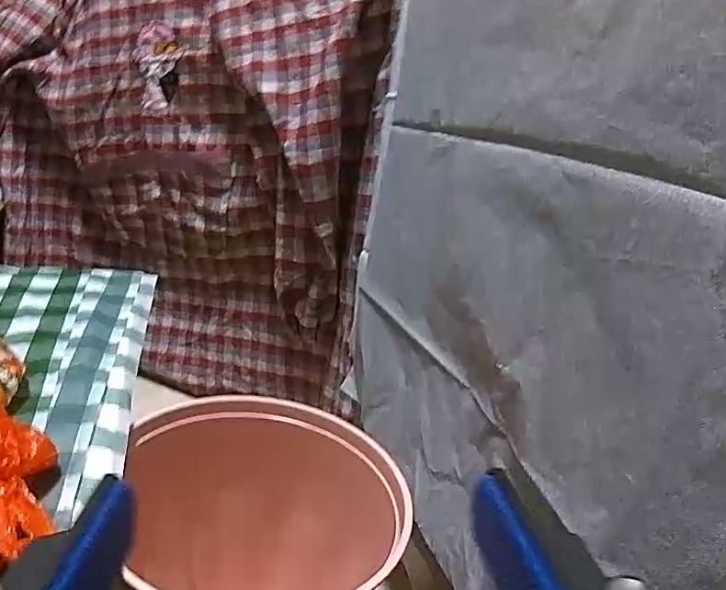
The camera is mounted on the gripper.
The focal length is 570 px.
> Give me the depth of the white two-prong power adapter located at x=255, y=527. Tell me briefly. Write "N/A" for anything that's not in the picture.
N/A
